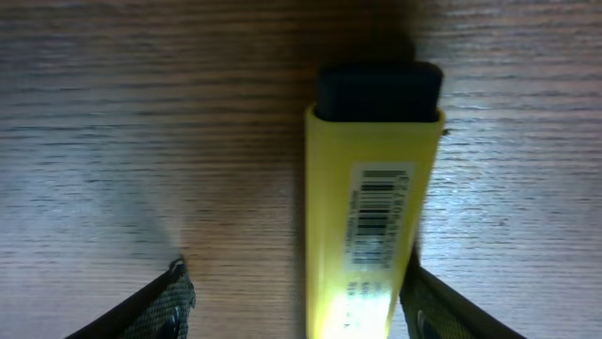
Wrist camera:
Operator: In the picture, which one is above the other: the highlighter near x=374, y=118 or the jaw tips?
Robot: In the picture, the highlighter near x=374, y=118 is above the jaw tips.
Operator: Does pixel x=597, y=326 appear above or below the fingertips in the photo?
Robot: In the photo, pixel x=597, y=326 is below the fingertips.
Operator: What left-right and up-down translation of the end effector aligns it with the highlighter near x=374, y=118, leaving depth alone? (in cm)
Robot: Adjust 1.5 centimetres right and 5.5 centimetres up.
